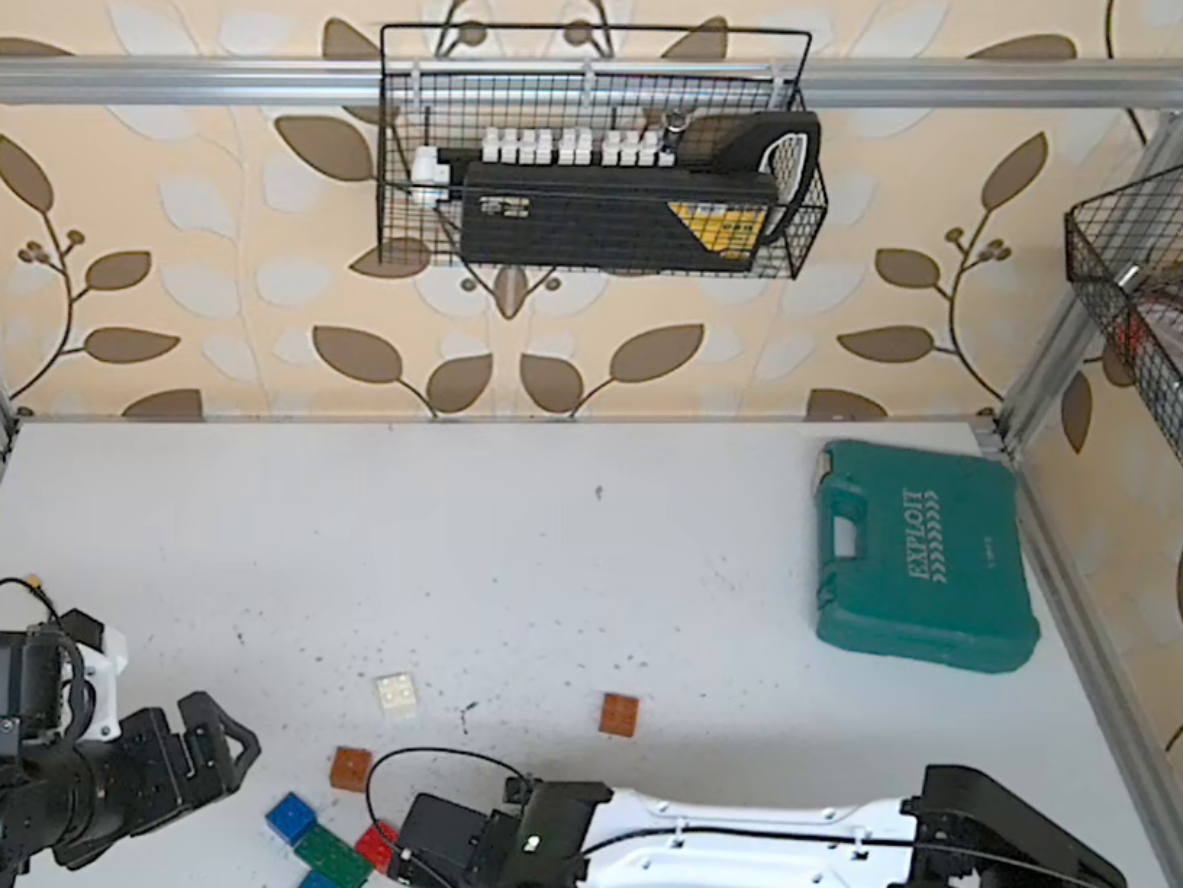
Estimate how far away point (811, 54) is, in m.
0.889
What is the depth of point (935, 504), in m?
1.079
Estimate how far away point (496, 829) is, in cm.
67.5
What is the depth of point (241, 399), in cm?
123.5
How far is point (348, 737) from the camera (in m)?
0.979
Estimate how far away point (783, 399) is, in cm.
123.9
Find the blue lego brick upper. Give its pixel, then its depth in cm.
(290, 816), 91.5 cm
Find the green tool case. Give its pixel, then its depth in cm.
(924, 552), 104.0 cm
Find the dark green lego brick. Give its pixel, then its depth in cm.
(335, 859), 89.7 cm
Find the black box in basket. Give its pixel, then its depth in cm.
(731, 186), 84.1 cm
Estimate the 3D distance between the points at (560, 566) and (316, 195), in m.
0.438
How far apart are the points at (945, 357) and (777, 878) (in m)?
0.867
